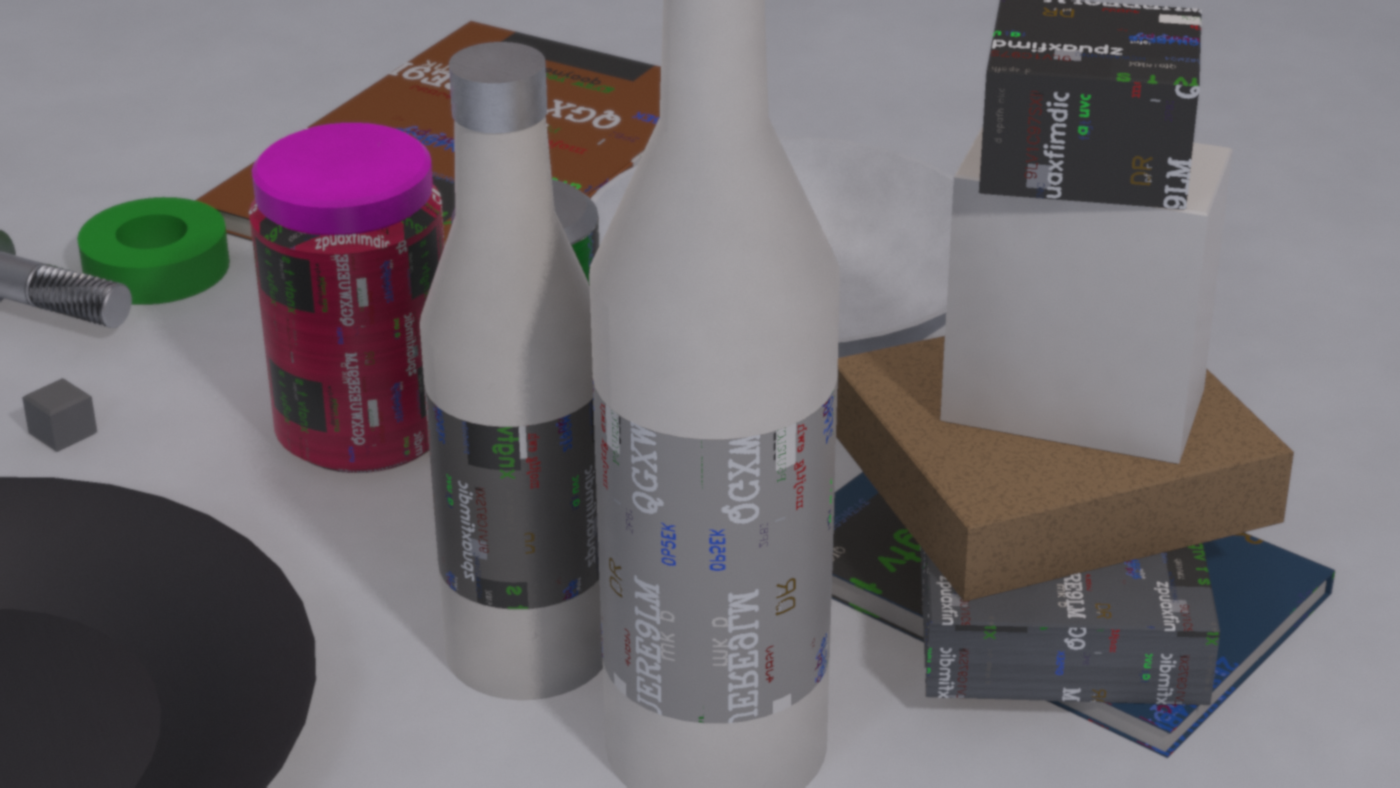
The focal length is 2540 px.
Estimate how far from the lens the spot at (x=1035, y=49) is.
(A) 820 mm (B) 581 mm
A
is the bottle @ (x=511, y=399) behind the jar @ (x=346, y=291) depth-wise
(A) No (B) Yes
A
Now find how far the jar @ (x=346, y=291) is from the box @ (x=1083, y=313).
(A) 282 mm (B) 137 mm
A
